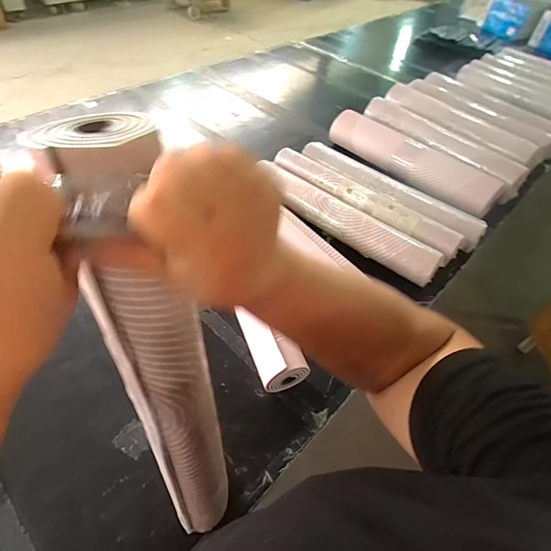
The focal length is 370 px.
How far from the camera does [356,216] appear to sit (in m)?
0.840

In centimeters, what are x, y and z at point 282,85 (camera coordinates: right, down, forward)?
(3.3, -86.4, 167.2)

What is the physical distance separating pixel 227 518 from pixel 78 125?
497 mm

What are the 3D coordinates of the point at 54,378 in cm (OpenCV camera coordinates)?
(-33.6, 15.6, 55.9)

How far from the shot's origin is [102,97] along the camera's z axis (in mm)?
1280

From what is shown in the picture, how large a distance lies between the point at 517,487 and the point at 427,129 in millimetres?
1148

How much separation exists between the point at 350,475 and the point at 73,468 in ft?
1.433

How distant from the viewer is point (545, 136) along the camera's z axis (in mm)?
1206

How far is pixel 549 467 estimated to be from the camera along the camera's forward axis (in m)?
0.200

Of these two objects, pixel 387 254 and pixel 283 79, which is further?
pixel 283 79

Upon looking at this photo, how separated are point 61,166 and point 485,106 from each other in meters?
1.525

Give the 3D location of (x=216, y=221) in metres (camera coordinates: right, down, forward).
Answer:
(-0.029, -0.027, 0.182)

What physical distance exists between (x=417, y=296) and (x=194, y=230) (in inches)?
27.95

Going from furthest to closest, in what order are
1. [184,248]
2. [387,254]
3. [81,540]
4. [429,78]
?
[429,78] → [387,254] → [81,540] → [184,248]

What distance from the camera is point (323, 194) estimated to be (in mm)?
904

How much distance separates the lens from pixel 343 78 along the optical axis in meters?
1.720

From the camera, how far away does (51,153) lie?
0.623ft

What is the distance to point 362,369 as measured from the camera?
12.29 inches

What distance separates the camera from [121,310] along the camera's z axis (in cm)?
25.3

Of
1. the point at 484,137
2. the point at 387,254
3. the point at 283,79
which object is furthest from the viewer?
the point at 283,79

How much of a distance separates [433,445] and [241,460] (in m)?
0.357

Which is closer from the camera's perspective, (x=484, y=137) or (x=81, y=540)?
(x=81, y=540)

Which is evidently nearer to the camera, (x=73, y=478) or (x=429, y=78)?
(x=73, y=478)
